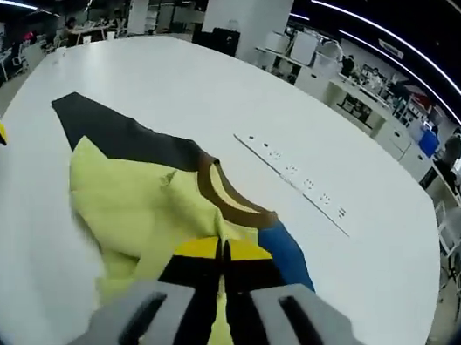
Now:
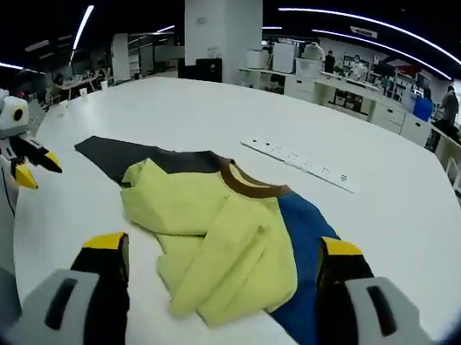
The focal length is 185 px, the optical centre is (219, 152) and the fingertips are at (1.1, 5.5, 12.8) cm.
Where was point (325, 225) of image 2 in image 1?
[304, 276]
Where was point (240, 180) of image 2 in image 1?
[218, 192]
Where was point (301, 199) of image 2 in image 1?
[287, 235]
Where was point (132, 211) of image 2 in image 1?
[77, 202]
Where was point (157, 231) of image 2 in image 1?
[101, 240]
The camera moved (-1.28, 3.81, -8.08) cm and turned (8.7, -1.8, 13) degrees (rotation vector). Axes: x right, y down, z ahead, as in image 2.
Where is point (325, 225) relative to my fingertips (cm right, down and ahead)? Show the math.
Same point in image 1: (304, 276)
Lens distortion: too large to triangulate
Estimated depth: about 21.8 cm
Right of the camera: about 15.1 cm
Down from the camera: about 10.5 cm
Offset = (right, down, depth) - fingertips = (15.1, 10.5, 21.8) - (1.1, 5.5, 12.8) = (14.0, 5.0, 9.0) cm
If I closed now, would that point be between the fingertips? no
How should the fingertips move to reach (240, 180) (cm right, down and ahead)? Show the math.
Same point in image 1: (218, 192)
Lens distortion: small
With the camera's turn undone = (218, 192) rotated by (-8.7, 1.8, -13) degrees = (237, 221)
Shift in y = 221 - 180 = 41 px
Pixels from centre = 221 - 152 = 69 px
Depth = (focal length * move down - pixels from centre * move ahead) / shift = (185 * 3.81 - 69 * (-8.08)) / 41 = (704.85 - (-557.52)) / 41 = 1262.37 / 41 = 30.8 cm
Right of the camera: about 3.5 cm
Down from the camera: about 4.8 cm
Offset = (right, down, depth) - fingertips = (3.5, 4.8, 30.8) - (1.1, 5.5, 12.8) = (2.4, -0.7, 18.0) cm
If I closed now, would that point be between the fingertips? no
